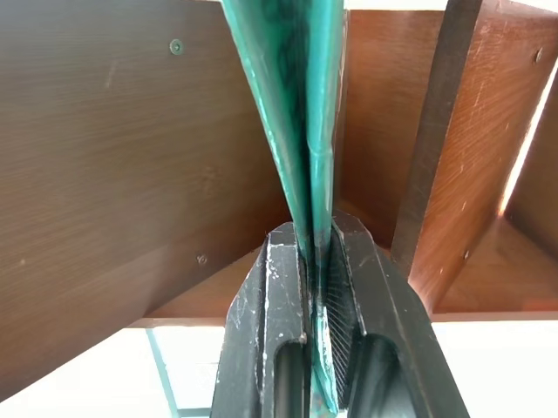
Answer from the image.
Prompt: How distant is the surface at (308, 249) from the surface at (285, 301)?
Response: 1.5 cm.

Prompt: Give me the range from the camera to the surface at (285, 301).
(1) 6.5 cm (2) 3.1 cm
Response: (1)

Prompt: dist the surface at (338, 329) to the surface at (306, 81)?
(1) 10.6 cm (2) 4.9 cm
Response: (2)

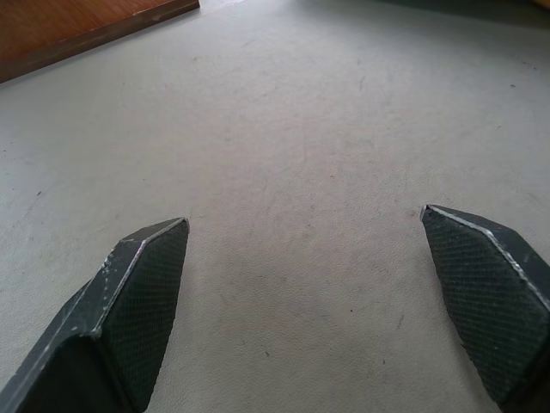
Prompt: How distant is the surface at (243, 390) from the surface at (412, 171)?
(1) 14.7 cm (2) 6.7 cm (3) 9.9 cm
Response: (3)

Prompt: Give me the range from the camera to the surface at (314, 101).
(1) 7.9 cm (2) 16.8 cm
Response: (2)

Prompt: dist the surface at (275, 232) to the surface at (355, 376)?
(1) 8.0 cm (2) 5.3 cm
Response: (2)

